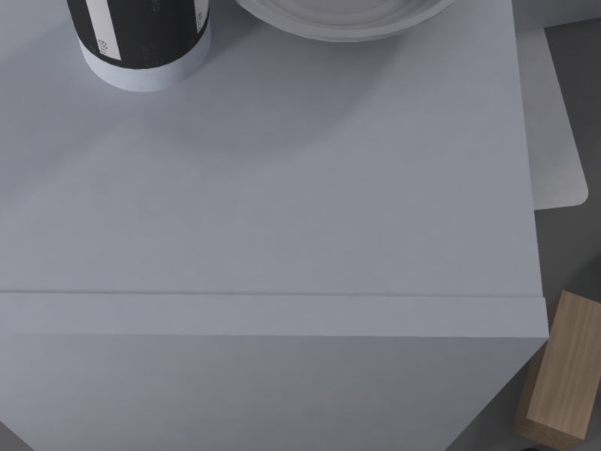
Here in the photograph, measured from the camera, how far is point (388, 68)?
1.171 ft

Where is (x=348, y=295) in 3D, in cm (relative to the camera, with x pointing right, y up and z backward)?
(1.6, -2.3, -32.2)

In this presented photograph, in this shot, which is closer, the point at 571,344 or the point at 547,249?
the point at 571,344

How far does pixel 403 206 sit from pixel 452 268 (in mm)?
27

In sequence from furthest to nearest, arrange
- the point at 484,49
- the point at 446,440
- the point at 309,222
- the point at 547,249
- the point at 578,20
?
the point at 578,20 → the point at 547,249 → the point at 446,440 → the point at 484,49 → the point at 309,222

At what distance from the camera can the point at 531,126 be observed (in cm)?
70.2

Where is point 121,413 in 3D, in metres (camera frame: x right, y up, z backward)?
(-0.077, -0.081, -0.420)

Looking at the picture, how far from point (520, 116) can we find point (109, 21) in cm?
14.7

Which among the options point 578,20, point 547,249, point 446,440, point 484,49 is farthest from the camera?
point 578,20

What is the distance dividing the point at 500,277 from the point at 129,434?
0.708 ft

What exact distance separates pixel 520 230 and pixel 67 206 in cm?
15.4

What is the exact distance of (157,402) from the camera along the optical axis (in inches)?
15.78

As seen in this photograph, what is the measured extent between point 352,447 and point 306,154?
0.672 ft

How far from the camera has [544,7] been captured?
2.321 feet

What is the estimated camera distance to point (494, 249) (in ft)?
1.083

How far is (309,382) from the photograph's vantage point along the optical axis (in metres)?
0.371

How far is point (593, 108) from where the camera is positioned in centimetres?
71.0

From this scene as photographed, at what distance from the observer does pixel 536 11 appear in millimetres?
709

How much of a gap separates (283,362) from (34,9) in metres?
0.159

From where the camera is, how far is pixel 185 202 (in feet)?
1.092

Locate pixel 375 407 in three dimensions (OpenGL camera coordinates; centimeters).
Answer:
(3.1, -7.6, -41.1)

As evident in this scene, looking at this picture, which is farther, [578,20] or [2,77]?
[578,20]
